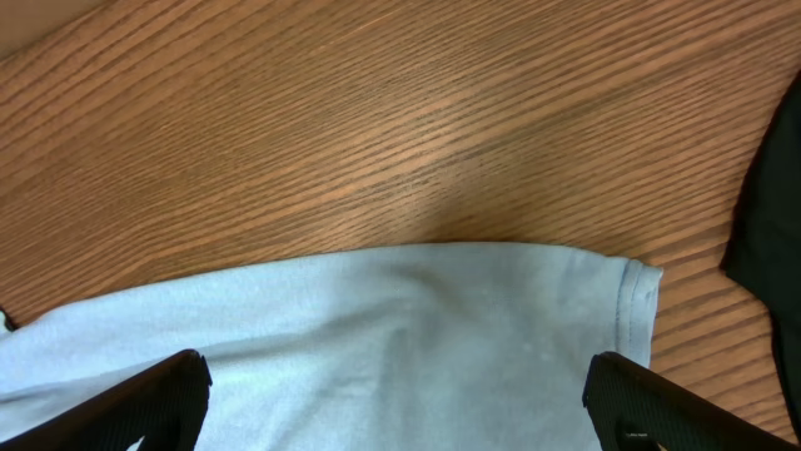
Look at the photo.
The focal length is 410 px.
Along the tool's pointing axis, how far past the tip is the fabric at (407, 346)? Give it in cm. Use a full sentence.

Along the gripper's pointing direction, the fabric at (407, 346) lies ahead of the fingertips by 10.6 cm.

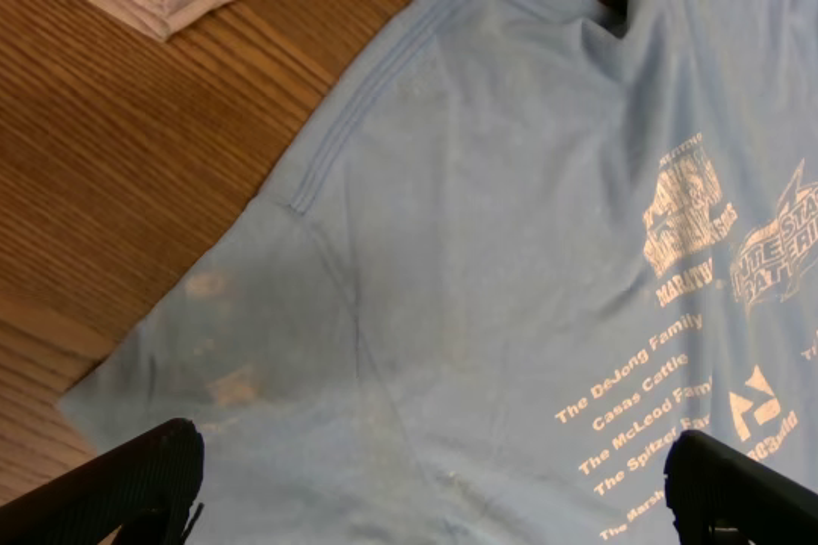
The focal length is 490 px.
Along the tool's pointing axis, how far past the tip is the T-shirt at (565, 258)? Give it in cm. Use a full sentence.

Along the gripper's pointing direction, the T-shirt at (565, 258) lies ahead of the fingertips by 18.5 cm.

